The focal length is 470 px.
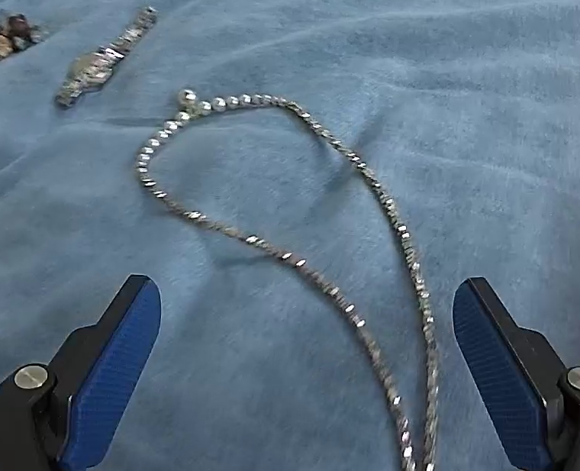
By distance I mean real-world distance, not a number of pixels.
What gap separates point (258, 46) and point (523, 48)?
0.120 metres

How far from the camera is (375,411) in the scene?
121 millimetres

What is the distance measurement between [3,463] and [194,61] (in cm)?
19.1

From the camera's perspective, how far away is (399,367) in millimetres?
125

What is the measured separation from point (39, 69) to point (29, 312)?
0.508ft

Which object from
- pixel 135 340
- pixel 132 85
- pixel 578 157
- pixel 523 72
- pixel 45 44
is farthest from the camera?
pixel 45 44

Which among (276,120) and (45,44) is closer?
(276,120)

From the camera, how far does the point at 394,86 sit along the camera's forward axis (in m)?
0.175

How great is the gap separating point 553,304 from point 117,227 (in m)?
0.149

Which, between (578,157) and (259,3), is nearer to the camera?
(578,157)

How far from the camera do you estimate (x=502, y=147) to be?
0.153m

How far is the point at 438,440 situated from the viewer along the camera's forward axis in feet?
0.371

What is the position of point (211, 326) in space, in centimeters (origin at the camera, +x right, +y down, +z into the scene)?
(-2.4, 2.8, 14.1)

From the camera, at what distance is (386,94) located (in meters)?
0.173

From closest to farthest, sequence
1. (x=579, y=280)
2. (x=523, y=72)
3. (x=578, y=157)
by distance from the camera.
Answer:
(x=579, y=280) < (x=578, y=157) < (x=523, y=72)

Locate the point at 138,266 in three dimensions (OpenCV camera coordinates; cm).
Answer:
(-5.2, 1.2, 15.7)

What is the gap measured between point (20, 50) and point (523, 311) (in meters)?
0.322

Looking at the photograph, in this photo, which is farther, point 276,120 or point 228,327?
point 276,120

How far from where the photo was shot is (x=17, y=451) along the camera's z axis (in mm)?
59

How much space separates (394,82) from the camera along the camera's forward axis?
0.577ft

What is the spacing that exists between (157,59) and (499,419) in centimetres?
21.0

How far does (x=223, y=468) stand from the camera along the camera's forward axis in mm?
120

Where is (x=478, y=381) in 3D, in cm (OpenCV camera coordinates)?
(4.2, 3.4, 9.7)
